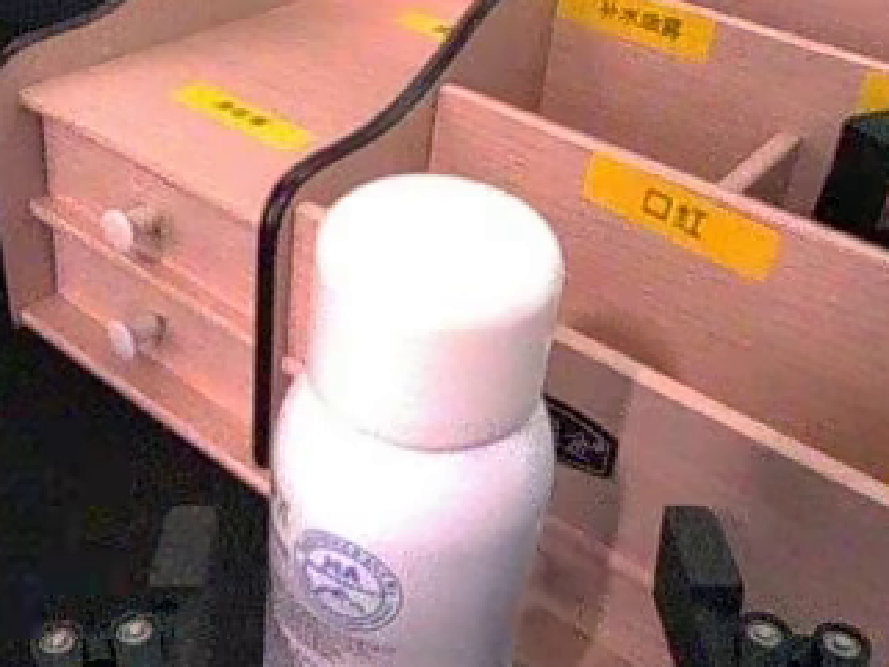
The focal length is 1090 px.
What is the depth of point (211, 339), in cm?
31.3
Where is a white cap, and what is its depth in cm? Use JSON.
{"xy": [436, 316], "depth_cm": 14.0}
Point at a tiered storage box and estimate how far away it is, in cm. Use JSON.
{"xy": [148, 59], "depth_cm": 34.7}
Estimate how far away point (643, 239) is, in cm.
27.1
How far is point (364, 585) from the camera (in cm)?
15.8
